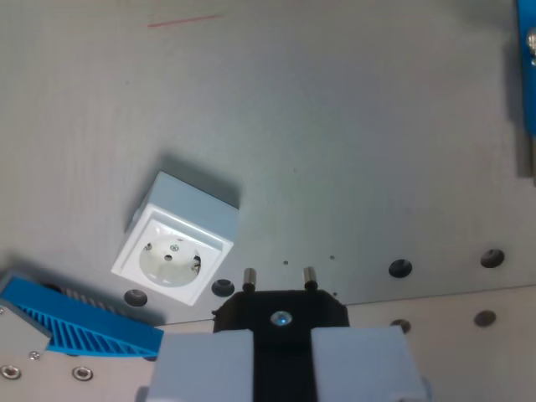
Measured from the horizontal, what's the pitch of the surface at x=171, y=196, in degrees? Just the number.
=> 89
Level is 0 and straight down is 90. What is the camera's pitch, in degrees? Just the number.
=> 61
